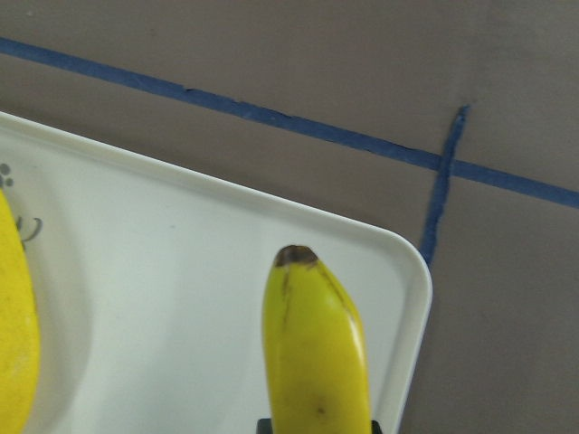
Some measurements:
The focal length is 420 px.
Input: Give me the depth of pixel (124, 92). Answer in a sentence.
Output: In camera coordinates, pixel (124, 92) has a depth of 26.2 centimetres.
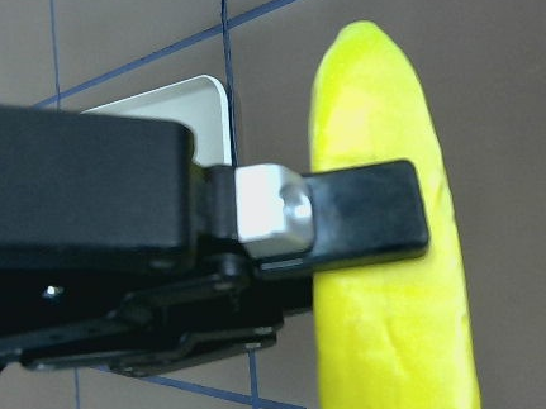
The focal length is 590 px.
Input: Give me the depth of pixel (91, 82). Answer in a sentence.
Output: In camera coordinates, pixel (91, 82) has a depth of 84.4 centimetres.
